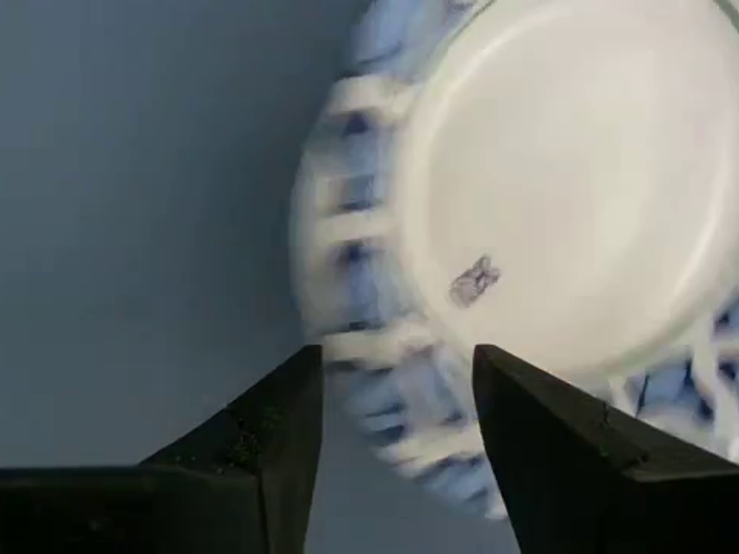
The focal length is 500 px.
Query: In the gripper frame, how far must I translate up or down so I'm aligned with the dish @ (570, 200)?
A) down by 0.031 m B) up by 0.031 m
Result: B
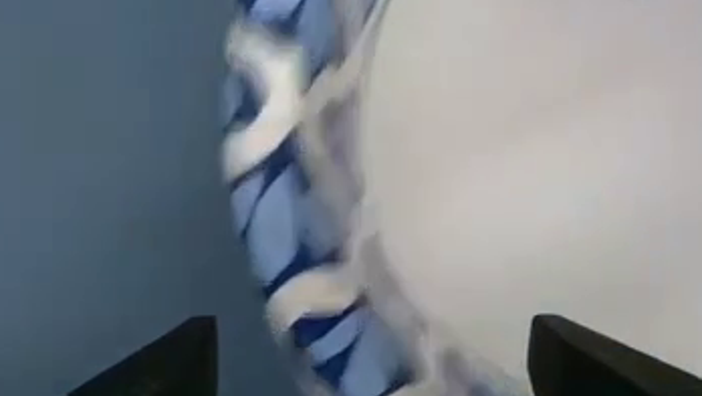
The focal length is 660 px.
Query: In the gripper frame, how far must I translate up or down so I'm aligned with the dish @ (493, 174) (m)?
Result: up by 0.015 m
